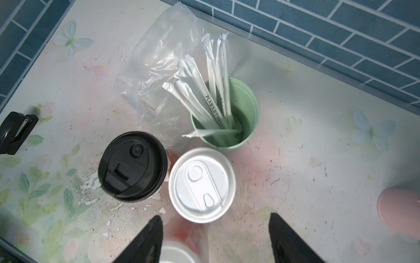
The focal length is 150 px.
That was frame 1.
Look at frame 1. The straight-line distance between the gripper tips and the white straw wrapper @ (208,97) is 7 inches.
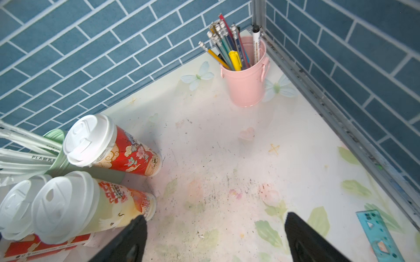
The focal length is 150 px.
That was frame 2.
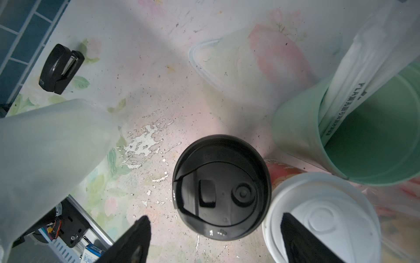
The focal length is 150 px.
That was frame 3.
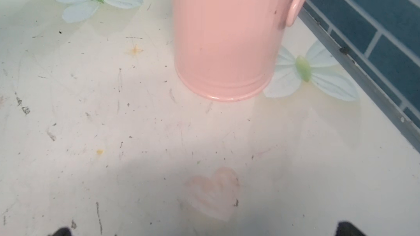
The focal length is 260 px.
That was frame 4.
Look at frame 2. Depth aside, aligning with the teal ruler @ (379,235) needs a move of 10 inches right and 6 inches down.
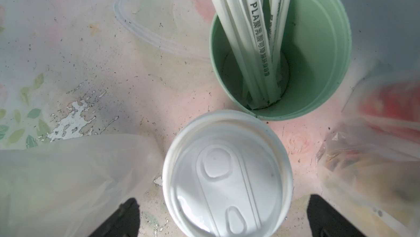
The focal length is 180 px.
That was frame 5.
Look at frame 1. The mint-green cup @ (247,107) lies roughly 9 inches from the fingertips.
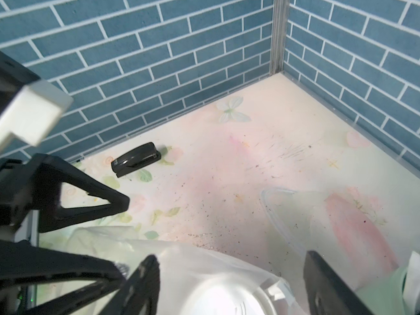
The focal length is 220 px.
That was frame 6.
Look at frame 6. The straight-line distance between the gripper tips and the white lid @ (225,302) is 5 inches.
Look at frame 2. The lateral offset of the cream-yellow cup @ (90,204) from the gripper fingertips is 7 inches left.
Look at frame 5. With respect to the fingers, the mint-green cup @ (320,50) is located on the right.
